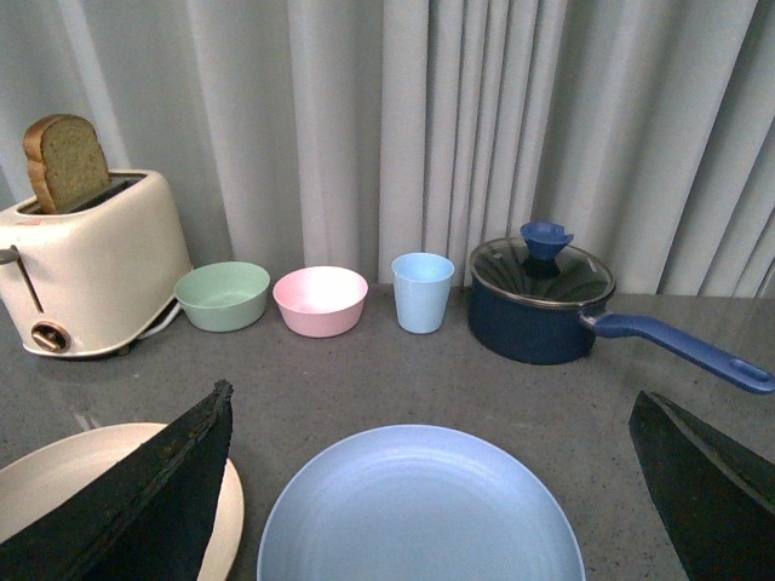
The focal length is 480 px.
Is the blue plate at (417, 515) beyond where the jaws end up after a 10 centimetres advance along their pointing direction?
yes

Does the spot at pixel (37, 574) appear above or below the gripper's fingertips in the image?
below

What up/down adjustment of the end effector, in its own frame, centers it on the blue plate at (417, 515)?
down 27.0 centimetres

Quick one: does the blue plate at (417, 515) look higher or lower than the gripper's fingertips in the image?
lower

